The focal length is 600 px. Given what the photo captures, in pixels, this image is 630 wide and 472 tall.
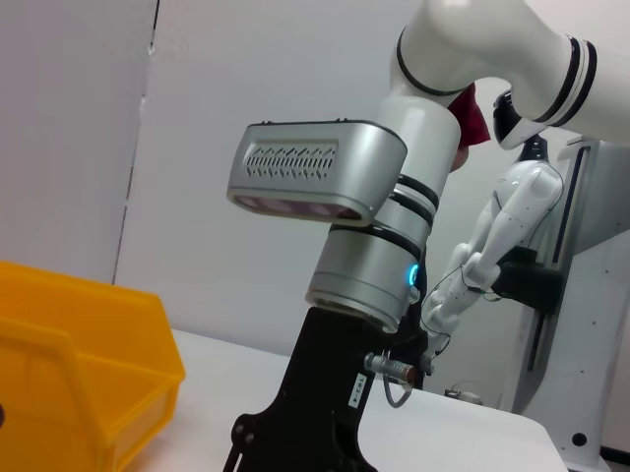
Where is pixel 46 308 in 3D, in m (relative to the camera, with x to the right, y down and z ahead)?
(-0.220, 0.059, 0.508)

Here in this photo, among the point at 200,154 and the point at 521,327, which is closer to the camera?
the point at 200,154

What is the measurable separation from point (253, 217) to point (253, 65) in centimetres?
20.7

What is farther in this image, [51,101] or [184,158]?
[184,158]

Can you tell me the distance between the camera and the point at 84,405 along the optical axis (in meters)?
0.371

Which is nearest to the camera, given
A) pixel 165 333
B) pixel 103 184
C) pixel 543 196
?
pixel 165 333

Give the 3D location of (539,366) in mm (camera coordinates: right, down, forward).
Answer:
(766, 424, 2002)

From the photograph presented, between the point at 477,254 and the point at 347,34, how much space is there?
4.154 ft

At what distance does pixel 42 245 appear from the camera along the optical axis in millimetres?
703

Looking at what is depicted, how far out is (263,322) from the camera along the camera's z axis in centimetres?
83.8

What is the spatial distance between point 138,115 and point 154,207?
0.131m

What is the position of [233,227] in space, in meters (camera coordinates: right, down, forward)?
(-0.104, -0.015, 0.836)

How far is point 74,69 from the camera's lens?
68.9 cm

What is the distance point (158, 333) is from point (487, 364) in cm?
212.3

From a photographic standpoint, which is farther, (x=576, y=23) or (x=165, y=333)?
(x=576, y=23)

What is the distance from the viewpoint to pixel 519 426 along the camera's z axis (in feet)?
2.342

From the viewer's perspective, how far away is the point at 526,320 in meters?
2.076

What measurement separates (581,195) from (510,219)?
0.268m

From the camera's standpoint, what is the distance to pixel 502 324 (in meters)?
2.381

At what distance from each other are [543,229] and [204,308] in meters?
1.510

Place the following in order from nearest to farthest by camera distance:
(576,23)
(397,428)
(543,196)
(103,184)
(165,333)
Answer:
(165,333) < (397,428) < (103,184) < (543,196) < (576,23)

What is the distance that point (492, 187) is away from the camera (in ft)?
8.413

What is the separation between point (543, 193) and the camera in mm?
1821
